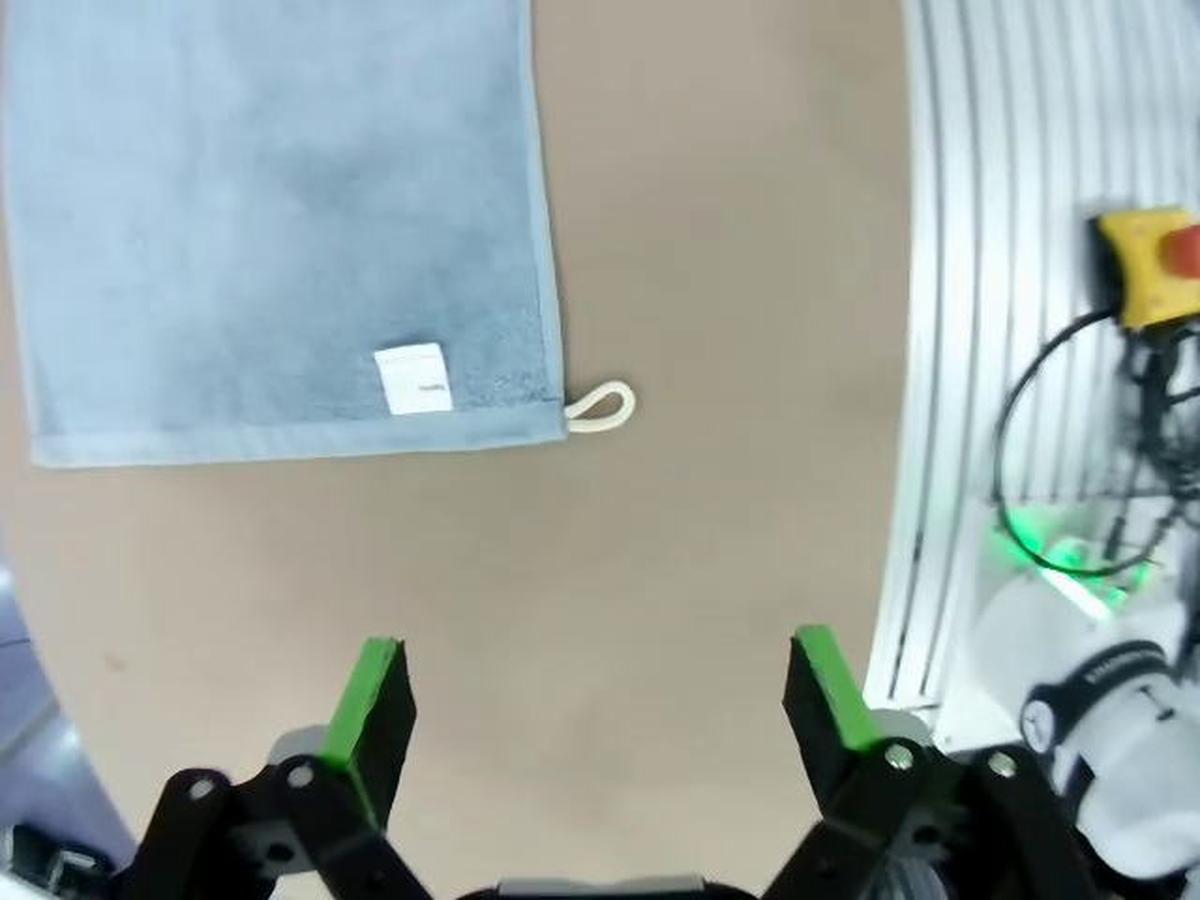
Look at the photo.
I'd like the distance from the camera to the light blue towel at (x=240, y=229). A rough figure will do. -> 28 centimeters
